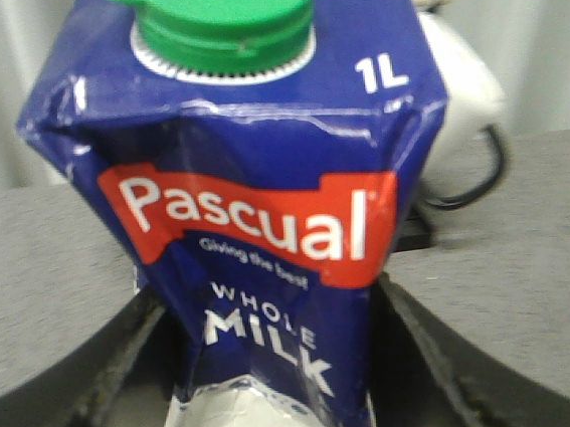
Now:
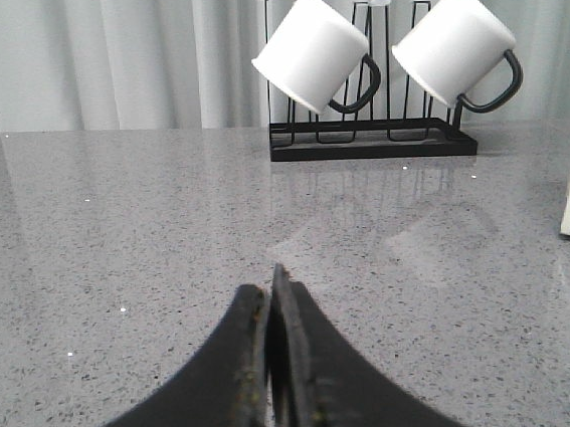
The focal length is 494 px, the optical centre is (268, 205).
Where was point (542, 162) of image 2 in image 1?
[508, 258]
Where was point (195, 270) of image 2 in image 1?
out of view
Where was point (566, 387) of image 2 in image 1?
out of view
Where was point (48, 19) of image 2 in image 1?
out of view
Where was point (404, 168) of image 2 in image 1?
hidden
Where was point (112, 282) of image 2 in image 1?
out of view
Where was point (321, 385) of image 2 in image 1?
on the gripper
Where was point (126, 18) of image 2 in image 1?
out of view
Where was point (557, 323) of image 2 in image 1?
out of view
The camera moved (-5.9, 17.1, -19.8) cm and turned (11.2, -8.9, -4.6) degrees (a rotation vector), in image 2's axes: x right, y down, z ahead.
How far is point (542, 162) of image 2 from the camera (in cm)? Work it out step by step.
Same point in image 1: (508, 258)
Lens distortion: small
With the camera's turn undone = (508, 258) rotated by (-11.2, 8.9, 4.6) degrees = (616, 395)
Disparity in y = 395 − 162 = 233 px
Pixels from centre = 395 − 205 = 190 px
Depth = (focal length × move down − pixels from centre × move ahead) ÷ disparity = (494 × 17.1 − 190 × (-19.8)) ÷ 233 = (8447.4 − (-3762)) ÷ 233 = 12209.4 ÷ 233 = 52.4 cm
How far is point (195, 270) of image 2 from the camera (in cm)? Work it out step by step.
Same point in image 1: out of view, so can't triangulate
Depth ≈ 32.9 cm
